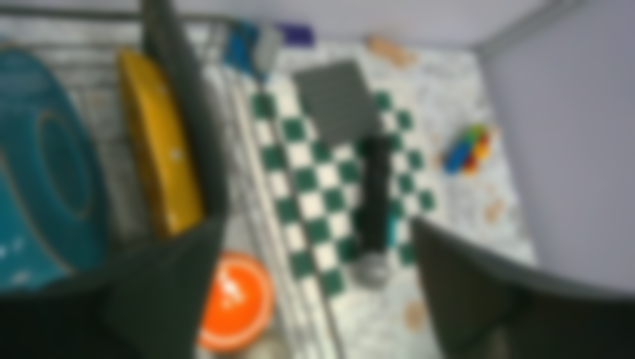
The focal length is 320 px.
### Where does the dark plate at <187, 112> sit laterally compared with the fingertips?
3 in to the left

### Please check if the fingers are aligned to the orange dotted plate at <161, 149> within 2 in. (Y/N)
N

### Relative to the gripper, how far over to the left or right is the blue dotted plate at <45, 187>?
7 in to the left

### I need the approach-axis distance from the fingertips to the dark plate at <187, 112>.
3 in

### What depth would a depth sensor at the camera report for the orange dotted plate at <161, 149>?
8 in

